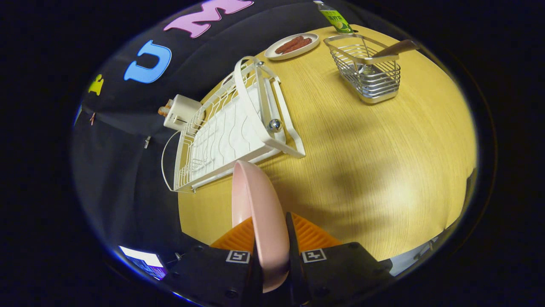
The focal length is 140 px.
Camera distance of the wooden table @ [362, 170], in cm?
Approx. 15.2 cm.
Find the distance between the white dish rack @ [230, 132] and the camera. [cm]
Approx. 33.7 cm.
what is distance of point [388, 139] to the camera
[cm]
Approx. 13.6 cm.
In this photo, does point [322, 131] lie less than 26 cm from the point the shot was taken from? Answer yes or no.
Yes.
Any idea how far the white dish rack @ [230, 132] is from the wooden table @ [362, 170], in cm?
Approx. 30.7 cm.
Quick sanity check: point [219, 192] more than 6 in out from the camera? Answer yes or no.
Yes.
